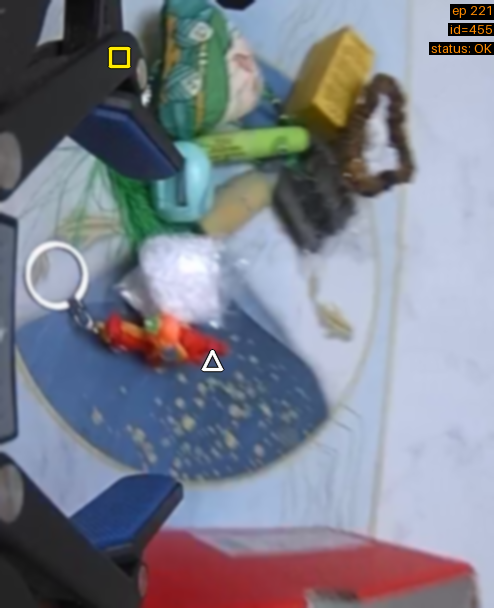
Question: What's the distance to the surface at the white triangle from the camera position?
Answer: 294 mm

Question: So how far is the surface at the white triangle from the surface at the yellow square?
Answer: 221 mm

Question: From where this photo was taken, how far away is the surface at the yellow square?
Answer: 85 mm

